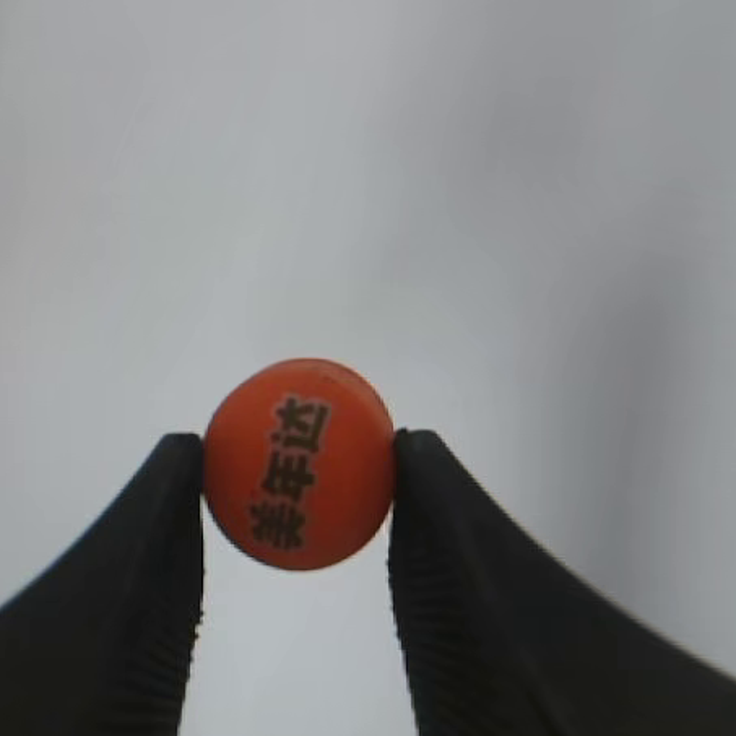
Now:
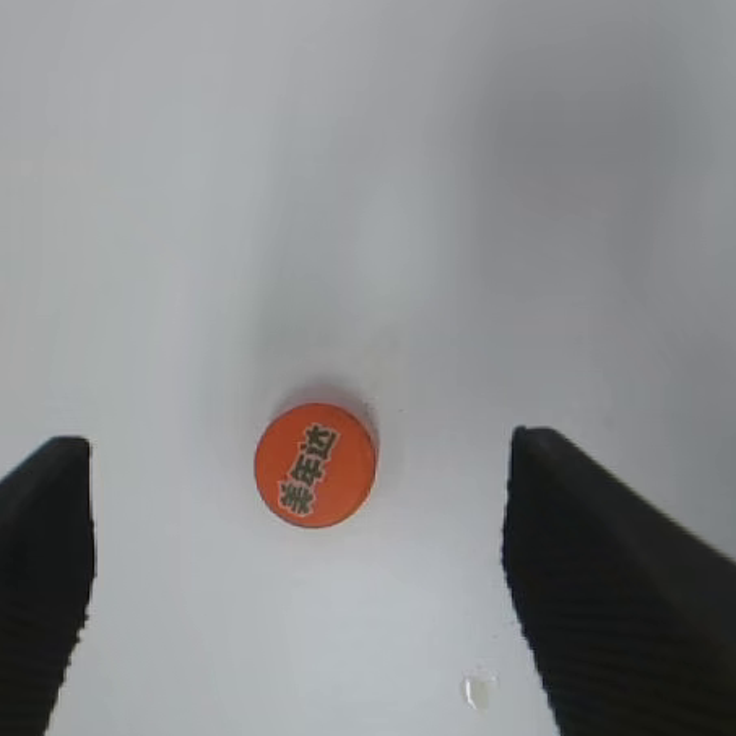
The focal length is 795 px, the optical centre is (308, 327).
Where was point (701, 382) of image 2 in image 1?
[560, 385]
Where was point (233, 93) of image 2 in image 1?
[300, 151]
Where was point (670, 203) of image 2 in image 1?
[561, 274]
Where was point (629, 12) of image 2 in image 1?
[558, 152]
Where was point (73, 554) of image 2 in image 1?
on the gripper
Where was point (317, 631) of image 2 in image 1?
hidden
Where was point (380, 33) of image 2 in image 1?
[403, 132]
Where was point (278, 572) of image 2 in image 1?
hidden
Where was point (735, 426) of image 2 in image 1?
[575, 414]
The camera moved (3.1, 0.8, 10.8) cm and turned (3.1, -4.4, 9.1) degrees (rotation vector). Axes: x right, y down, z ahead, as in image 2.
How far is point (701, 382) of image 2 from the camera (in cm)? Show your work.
In image 1: (560, 385)
Lens distortion: small
With the camera's turn undone = (560, 385) rotated by (-3.1, 4.4, -9.1) degrees = (640, 384)
Disparity in x = 640 - 701 = -61 px
Pixels from centre = 640 - 308 = 332 px
Depth = (focal length * move right - pixels from centre * move ahead) / disparity = (795 * 3.1 - 332 * 10.8) / (-61) = (2464.5 - 3585.6) / (-61) = -1121.1 / (-61) = 18.4 cm
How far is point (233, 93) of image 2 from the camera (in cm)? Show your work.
In image 1: (300, 151)
Lens distortion: small
With the camera's turn undone = (300, 151) rotated by (-3.1, 4.4, -9.1) degrees = (337, 194)
Disparity in x = 337 - 233 = 104 px
Pixels from centre = 337 - 308 = 29 px
Depth = (focal length * move right - pixels from centre * move ahead) / disparity = (795 * 3.1 - 29 * 10.8) / 104 = (2464.5 - 313.2) / 104 = 2151.3 / 104 = 20.7 cm
